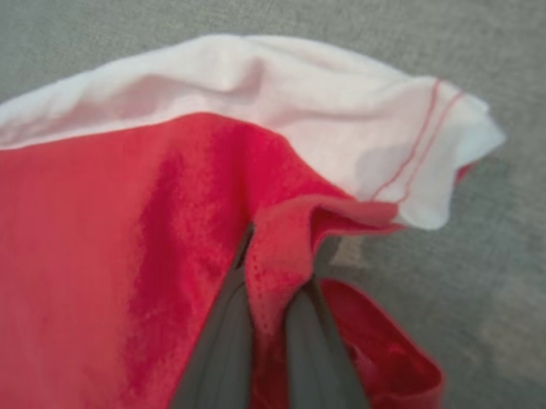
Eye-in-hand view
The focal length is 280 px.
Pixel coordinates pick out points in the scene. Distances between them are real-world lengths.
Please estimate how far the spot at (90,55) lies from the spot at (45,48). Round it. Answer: It's about 0.06 metres.
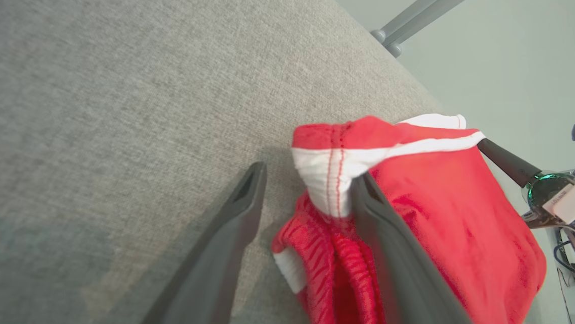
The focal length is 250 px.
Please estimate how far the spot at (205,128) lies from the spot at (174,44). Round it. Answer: It's about 0.04 metres.
